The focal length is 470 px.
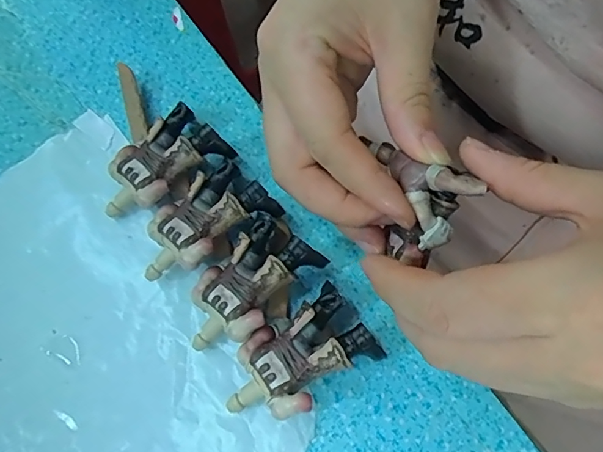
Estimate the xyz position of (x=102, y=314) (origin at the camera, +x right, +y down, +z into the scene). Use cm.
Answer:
(-8.5, 3.8, 20.9)

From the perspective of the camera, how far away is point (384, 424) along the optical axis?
0.610 ft

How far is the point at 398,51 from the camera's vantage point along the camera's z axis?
0.169 meters

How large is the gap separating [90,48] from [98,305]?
141mm

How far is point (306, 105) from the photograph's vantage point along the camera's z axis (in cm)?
16.7

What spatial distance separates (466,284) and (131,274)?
0.146 meters

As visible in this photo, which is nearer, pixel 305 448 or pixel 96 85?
pixel 305 448

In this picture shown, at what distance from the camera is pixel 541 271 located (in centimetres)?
12.9

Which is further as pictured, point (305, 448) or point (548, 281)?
point (305, 448)

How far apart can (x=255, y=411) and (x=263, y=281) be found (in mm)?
52

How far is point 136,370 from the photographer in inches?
7.87

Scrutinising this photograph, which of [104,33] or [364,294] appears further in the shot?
[104,33]

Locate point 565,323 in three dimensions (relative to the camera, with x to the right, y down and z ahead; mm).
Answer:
(71, 26, 123)

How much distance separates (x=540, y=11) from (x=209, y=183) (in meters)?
0.154

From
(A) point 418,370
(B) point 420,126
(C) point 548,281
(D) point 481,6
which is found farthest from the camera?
(D) point 481,6

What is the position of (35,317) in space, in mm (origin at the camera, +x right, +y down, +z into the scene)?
(-112, 39, 209)

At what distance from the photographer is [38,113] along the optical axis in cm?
24.8

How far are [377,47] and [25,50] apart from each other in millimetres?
197

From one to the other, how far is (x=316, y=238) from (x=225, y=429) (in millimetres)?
87

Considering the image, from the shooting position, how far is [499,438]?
179mm

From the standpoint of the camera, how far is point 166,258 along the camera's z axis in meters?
0.204

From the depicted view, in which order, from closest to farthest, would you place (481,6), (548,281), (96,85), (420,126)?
1. (548,281)
2. (420,126)
3. (481,6)
4. (96,85)

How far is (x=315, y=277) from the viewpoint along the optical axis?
209 millimetres
